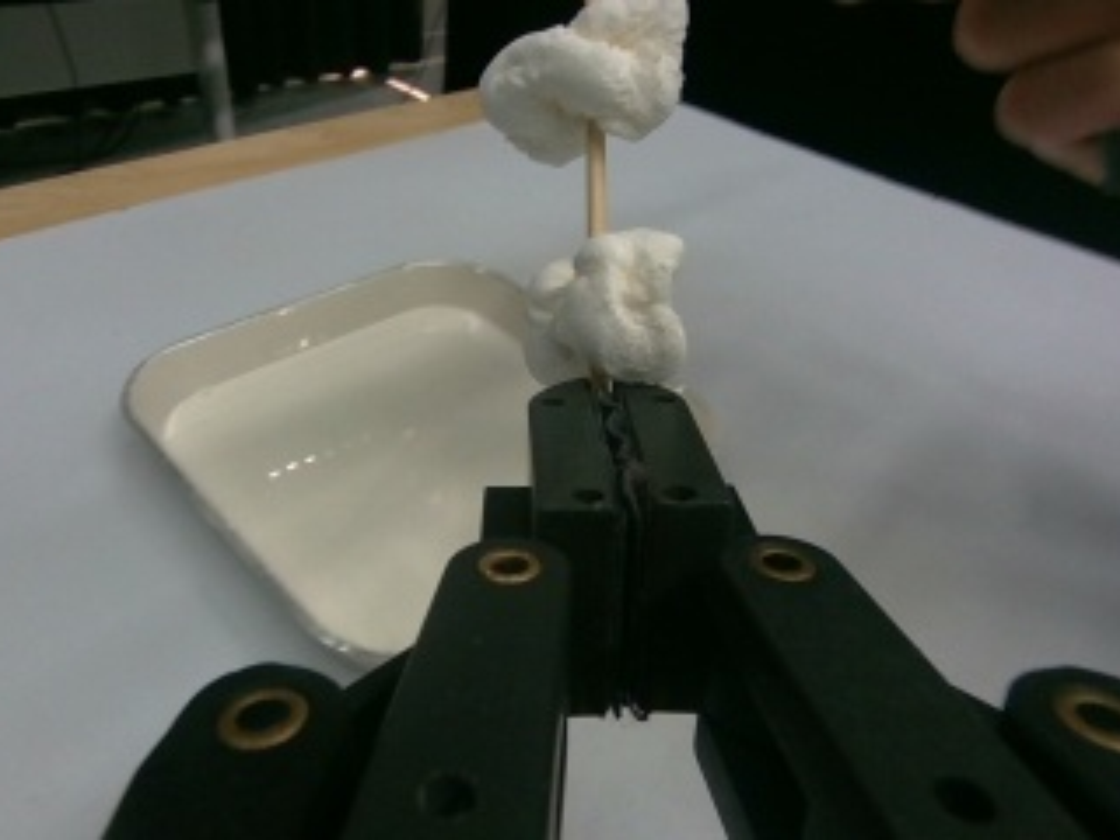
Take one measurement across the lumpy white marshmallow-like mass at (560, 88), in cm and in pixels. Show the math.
Actual size ≈ 3.6 cm
Endpoints: (484, 114), (680, 48)
Size in the image = √((680 − 484)² + (114 − 48)²) = 207 px
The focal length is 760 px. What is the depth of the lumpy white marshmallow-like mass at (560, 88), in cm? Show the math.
Depth = focal length × actual size ÷ size in the image = 760 × 3.6 ÷ 207 = 13.2 cm
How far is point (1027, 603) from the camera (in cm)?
23.2
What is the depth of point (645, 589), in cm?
7.7
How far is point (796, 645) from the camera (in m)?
0.061
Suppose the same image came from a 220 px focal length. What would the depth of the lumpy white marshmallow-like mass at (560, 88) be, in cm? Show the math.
Depth = focal length × actual size ÷ size in the image = 220 × 3.6 ÷ 207 = 3.8 cm
